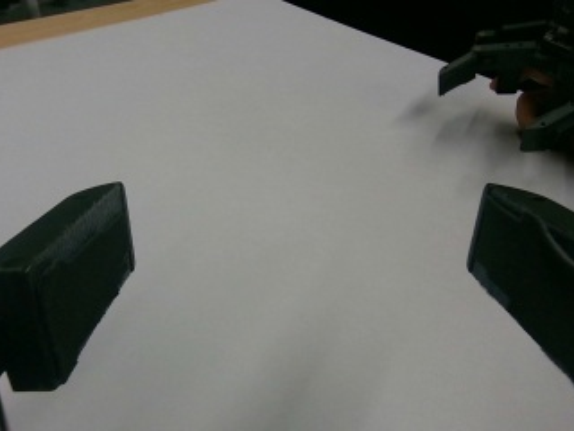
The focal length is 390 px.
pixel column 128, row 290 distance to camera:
196 millimetres
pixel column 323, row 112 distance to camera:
372 millimetres
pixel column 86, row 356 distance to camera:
168 millimetres
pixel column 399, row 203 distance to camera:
290 millimetres
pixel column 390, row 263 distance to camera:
245 millimetres
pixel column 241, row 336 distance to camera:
189 millimetres
